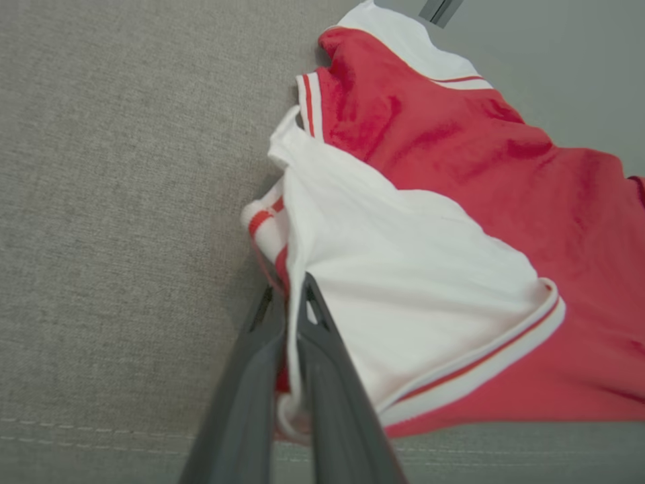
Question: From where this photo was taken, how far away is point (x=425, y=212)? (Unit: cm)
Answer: That's 17.6 centimeters.

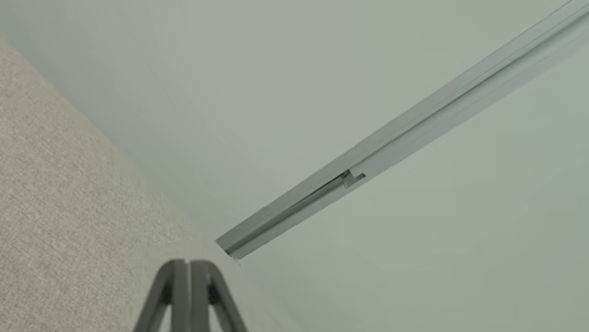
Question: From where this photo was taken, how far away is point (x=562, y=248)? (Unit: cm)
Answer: That's 93.4 centimeters.

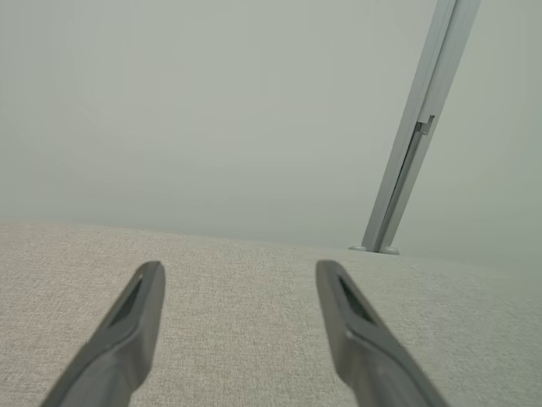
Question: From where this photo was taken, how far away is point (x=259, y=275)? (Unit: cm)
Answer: That's 35.9 centimeters.

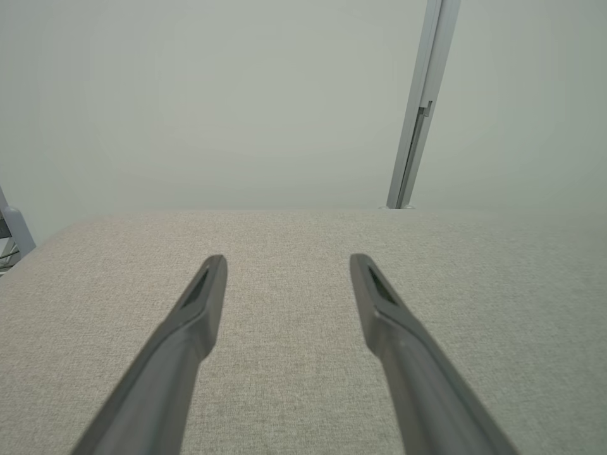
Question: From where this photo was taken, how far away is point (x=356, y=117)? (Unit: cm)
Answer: That's 73.1 centimeters.

